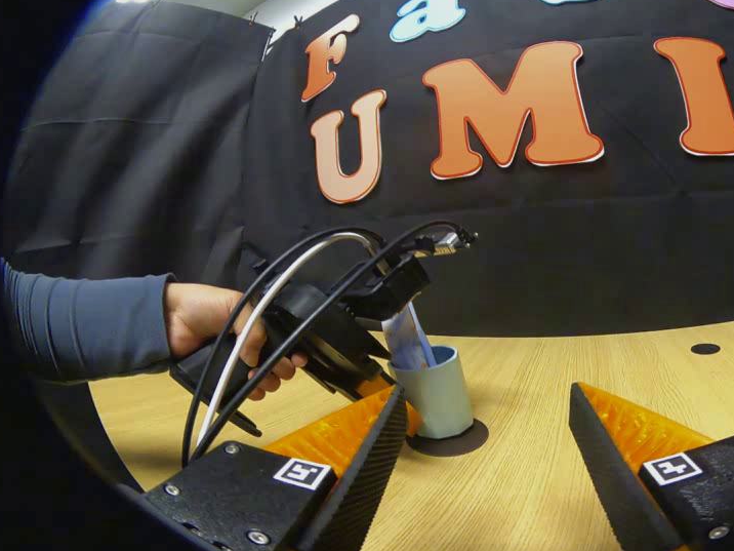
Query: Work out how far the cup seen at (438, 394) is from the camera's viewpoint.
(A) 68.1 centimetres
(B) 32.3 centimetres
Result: B
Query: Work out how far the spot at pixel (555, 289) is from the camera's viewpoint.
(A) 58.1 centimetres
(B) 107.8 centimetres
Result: A
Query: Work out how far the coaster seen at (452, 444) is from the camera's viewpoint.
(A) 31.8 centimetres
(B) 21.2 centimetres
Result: A
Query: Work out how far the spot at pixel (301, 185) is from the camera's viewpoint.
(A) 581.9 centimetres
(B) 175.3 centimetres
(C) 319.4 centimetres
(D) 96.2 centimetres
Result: D
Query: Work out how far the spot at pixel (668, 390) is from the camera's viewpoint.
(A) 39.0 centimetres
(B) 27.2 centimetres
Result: B
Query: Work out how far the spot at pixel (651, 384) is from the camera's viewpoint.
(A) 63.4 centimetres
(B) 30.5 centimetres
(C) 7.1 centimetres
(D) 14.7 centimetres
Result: B
